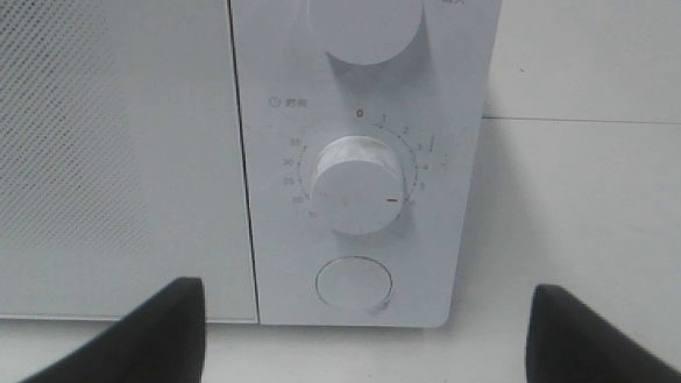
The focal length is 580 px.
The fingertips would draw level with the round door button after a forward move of 13.3 centimetres.
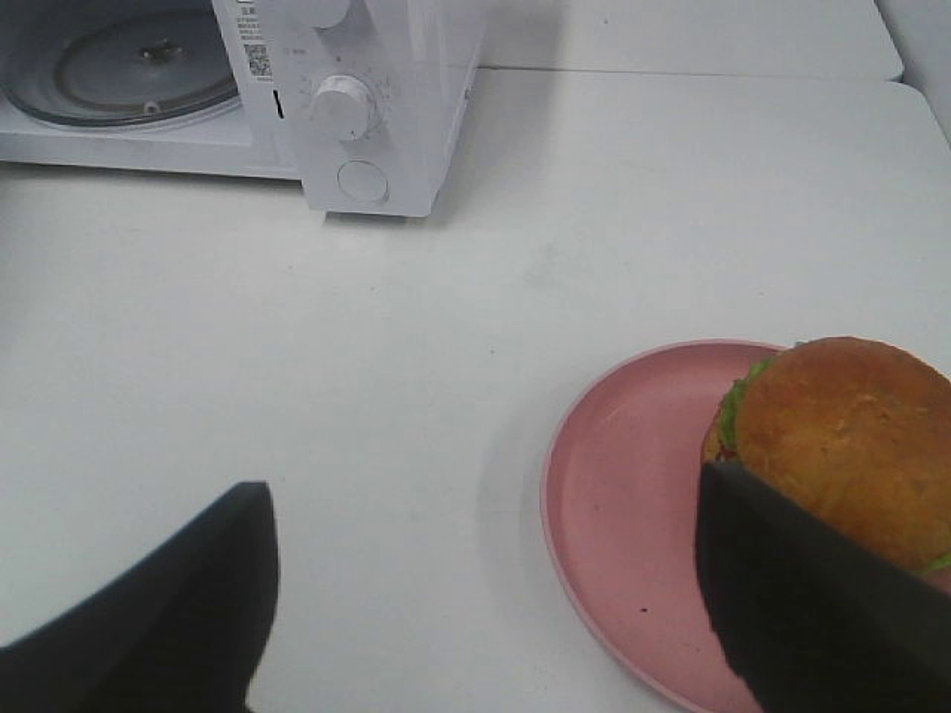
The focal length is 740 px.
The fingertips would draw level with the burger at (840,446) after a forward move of 15.5 centimetres.
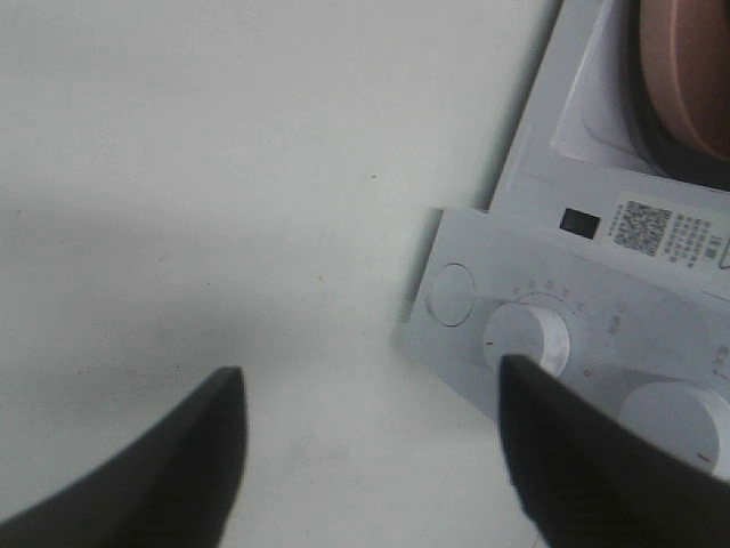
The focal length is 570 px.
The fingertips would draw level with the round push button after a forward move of 18.7 centimetres.
